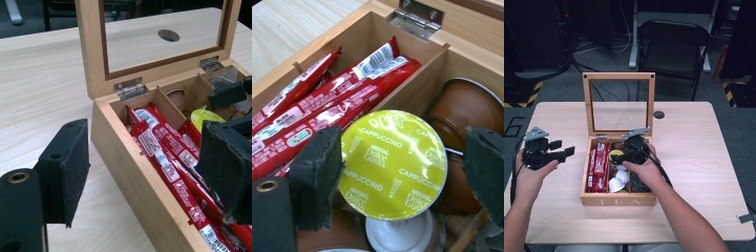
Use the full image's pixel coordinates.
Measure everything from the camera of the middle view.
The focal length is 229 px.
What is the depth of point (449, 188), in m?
0.11
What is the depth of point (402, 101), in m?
0.13
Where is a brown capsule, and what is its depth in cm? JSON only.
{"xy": [470, 110], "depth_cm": 13.4}
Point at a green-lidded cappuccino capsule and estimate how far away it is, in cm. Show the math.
Pixel: (397, 163)
Edges: (389, 219), (397, 110)
Span in pixels = √((397 - 389)² + (219 - 110)²) = 109 px
Real span ≈ 5.2 cm
Distance = focal length · real span / span in pixels = 229 · 5.2 / 109 = 10.9 cm
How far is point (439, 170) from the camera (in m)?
0.10
